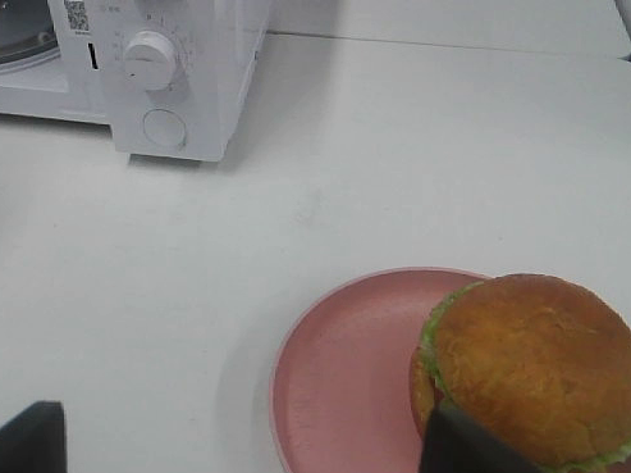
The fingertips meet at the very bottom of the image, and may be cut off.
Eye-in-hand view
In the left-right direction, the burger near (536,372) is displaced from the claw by 127 millimeters to the right.
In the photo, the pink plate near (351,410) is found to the right of the gripper.
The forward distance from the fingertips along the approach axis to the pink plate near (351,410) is 226 millimeters.
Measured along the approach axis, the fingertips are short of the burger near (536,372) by 143 millimeters.
